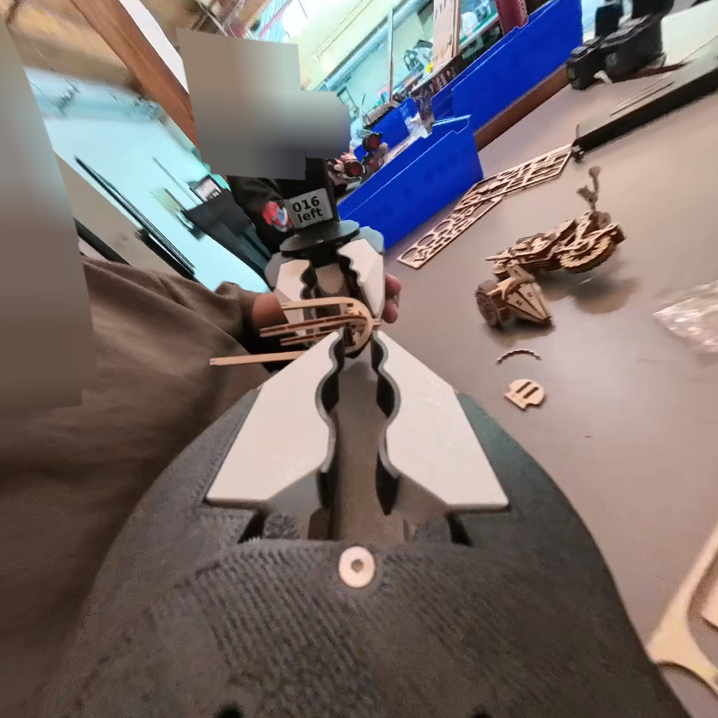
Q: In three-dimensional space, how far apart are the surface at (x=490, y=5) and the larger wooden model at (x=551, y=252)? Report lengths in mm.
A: 5209
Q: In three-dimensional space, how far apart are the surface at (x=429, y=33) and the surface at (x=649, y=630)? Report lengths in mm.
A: 6573
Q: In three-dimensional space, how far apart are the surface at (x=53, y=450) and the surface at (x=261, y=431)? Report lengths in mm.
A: 194
